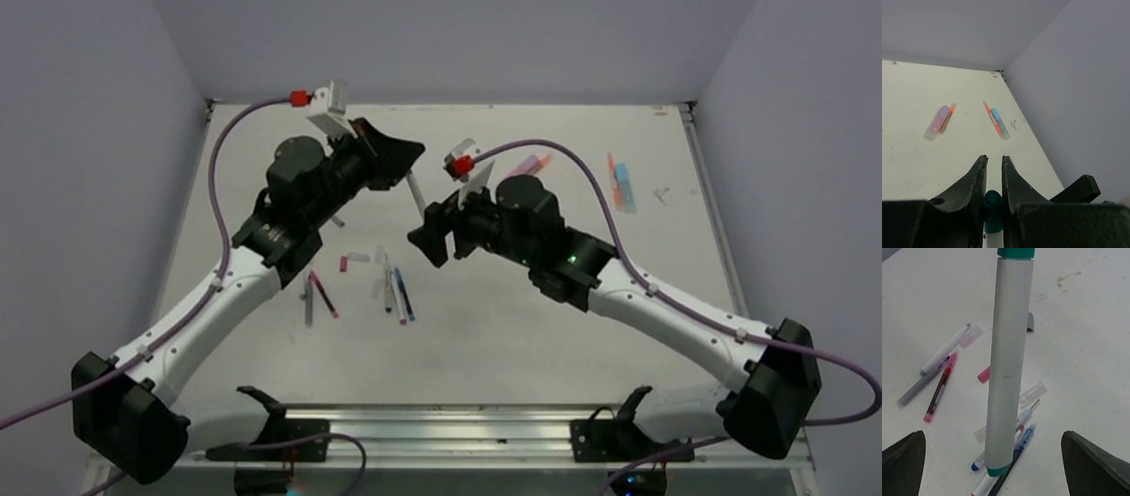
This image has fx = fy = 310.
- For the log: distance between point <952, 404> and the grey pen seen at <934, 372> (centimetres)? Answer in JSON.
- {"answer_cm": 6.0}
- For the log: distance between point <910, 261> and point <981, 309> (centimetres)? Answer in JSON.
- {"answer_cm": 19.3}
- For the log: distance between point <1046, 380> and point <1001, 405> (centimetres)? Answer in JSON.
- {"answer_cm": 32.0}
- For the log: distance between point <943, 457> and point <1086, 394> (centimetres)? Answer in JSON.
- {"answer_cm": 20.7}
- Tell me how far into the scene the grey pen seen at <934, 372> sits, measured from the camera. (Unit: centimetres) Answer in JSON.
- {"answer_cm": 46.1}
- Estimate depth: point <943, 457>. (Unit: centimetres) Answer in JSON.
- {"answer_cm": 40.6}
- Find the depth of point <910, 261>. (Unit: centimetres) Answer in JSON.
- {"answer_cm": 59.0}
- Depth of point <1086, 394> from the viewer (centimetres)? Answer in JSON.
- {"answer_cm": 41.6}
